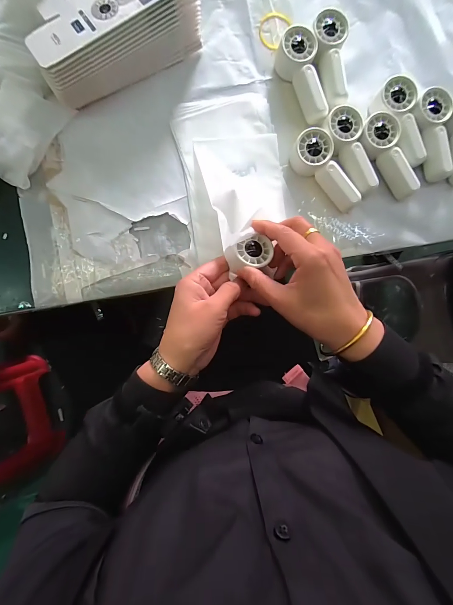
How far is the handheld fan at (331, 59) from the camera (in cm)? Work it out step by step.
Endpoints: (331, 7), (331, 109)
Actual span ~ 13.2 cm
Span in the image = 109 - 7 = 102 px
Focal length ~ 280 px
Depth = focal length * actual span / span in the image = 280 * 13.2 / 102 = 36.2 cm
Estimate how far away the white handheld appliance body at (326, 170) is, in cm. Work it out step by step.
Endpoints: (301, 132), (343, 213)
Actual span ~ 11.6 cm
Span in the image = sqrt((343 - 301)**2 + (213 - 132)**2) = 91 px
Depth = focal length * actual span / span in the image = 280 * 11.6 / 91 = 35.7 cm
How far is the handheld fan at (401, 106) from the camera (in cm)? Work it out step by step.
Endpoints: (375, 97), (425, 160)
Actual span ~ 10.5 cm
Span in the image = sqrt((425 - 375)**2 + (160 - 97)**2) = 80 px
Depth = focal length * actual span / span in the image = 280 * 10.5 / 80 = 36.8 cm
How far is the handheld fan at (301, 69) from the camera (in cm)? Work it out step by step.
Endpoints: (293, 25), (310, 125)
Actual span ~ 13.2 cm
Span in the image = sqrt((310 - 293)**2 + (125 - 25)**2) = 101 px
Depth = focal length * actual span / span in the image = 280 * 13.2 / 101 = 36.6 cm
